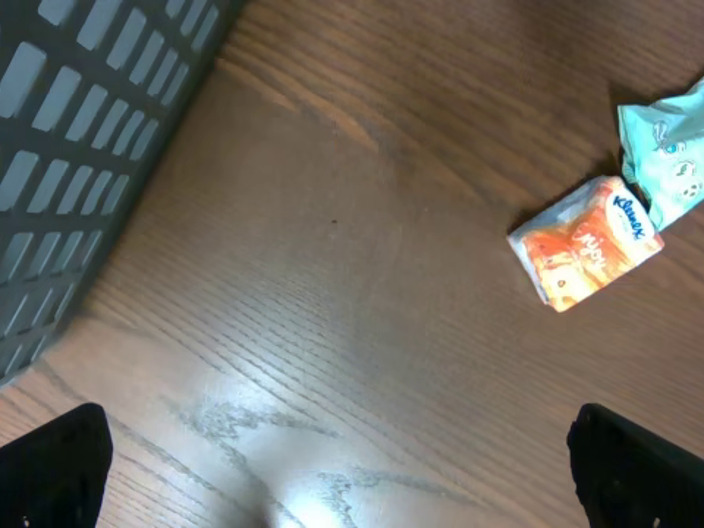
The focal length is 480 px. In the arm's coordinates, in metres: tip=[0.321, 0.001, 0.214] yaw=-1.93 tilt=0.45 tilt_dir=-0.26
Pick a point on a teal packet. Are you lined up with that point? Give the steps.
Teal packet: at (694, 137)
Going straight down, the gripper lands at: (348, 313)
Offset right in the picture: about 0.195 m
Offset up in the picture: about 0.107 m
Picture right, in the arm's axes = (cos(yaw), sin(yaw)) = (cos(-1.93), sin(-1.93)) = (-0.352, -0.936)
Picture up, in the arm's axes = (-sin(yaw), cos(yaw)) = (0.936, -0.352)
Move = offset right * picture right + offset up * picture up = 0.195 * (-0.352, -0.936) + 0.107 * (0.936, -0.352) = (0.032, -0.220) m
New position = tip + move = (0.321, 0.001) + (0.032, -0.220) = (0.353, -0.219) m
Distance to move = sqrt(0.032^2 + (-0.220)^2) = 0.222 m
Lined up (within 0.02 m)? 0.222 >= 0.02, so no
